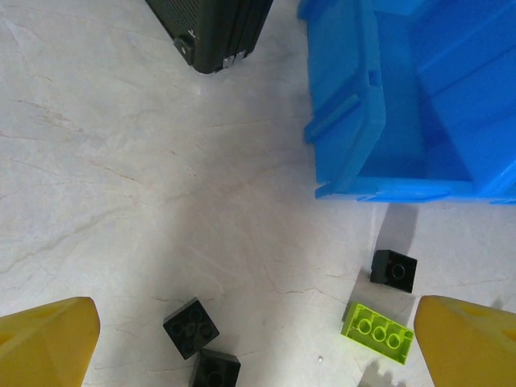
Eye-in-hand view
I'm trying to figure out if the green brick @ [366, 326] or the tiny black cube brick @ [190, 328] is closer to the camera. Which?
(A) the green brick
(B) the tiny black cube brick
B
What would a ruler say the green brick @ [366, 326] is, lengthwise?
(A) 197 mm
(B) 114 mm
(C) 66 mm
C
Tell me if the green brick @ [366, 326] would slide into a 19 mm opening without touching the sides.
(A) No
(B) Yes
A
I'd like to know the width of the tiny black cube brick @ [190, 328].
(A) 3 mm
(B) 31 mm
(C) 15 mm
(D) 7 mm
B
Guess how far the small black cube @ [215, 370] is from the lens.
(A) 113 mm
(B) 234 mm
B
